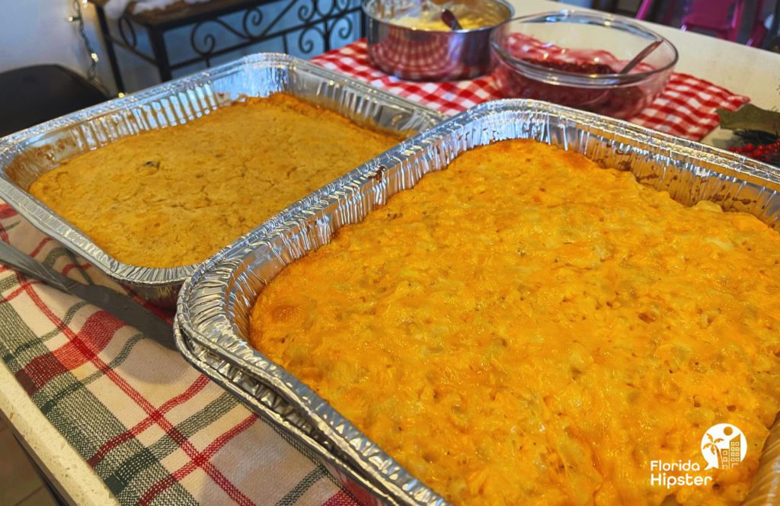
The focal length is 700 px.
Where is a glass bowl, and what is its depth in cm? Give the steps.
Location: (581, 62)
Opposite edges: (492, 51), (672, 71)
Span in the image = √((672 − 492)² + (71 − 51)²) = 181 px
Actual span ≈ 21.8 cm
Depth = focal length × actual span ÷ span in the image = 700 × 21.8 ÷ 181 = 84.3 cm
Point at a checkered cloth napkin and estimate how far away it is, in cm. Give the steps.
Location: (458, 97)
Opposite edges: (312, 59), (743, 103)
Span in the image = √((743 − 312)² + (103 − 59)²) = 433 px
Actual span ≈ 53.1 cm
Depth = focal length × actual span ÷ span in the image = 700 × 53.1 ÷ 433 = 85.8 cm
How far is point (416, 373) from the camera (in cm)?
47.8
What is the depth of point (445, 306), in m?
0.515
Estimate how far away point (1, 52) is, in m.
1.107
